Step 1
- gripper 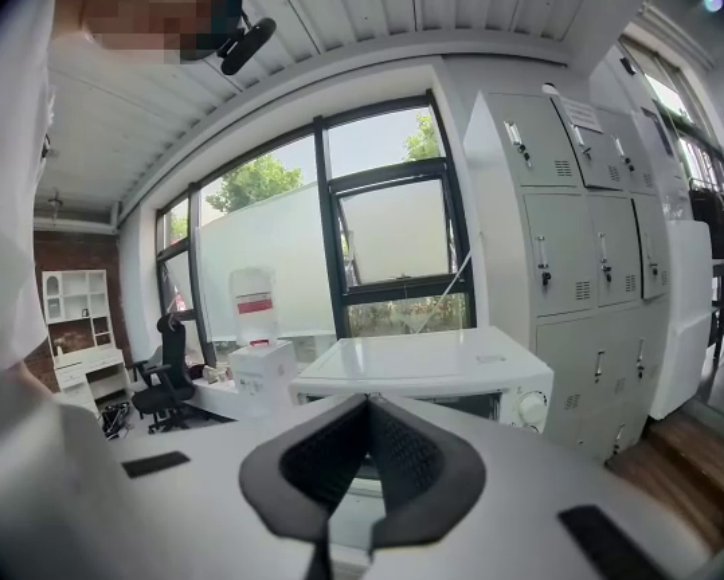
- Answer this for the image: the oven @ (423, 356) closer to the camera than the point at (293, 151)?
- Yes.
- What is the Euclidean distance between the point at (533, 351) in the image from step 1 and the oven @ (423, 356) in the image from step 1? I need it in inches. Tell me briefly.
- Best guess: 20.4 inches.
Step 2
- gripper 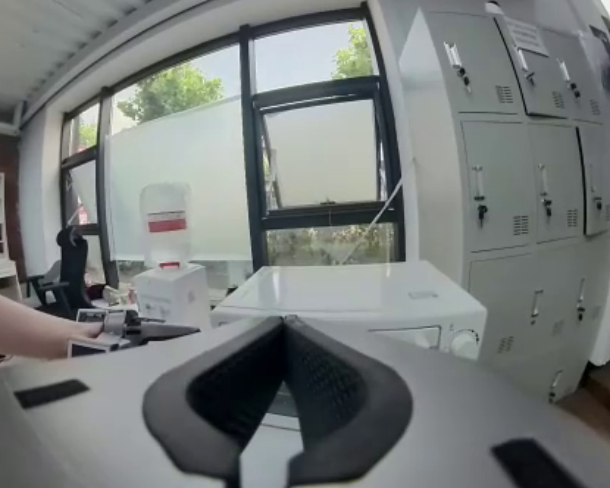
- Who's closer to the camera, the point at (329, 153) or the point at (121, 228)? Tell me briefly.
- Should be the point at (329, 153).
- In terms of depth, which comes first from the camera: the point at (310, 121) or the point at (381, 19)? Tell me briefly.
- The point at (381, 19), it seems.
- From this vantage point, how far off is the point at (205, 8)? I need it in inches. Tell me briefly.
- About 37.6 inches from the camera.
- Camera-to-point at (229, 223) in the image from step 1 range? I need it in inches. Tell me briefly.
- That's 72.1 inches.
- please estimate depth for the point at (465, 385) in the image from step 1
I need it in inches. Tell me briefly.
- I'd estimate 9.7 inches.
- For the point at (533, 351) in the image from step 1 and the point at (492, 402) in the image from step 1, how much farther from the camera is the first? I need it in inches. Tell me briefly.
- Roughly 11.9 inches farther from the camera.
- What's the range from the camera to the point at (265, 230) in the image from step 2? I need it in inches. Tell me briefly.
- Somewhere near 58.9 inches.
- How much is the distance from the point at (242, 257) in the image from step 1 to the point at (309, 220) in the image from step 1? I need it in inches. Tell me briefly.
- About 31.3 inches apart.
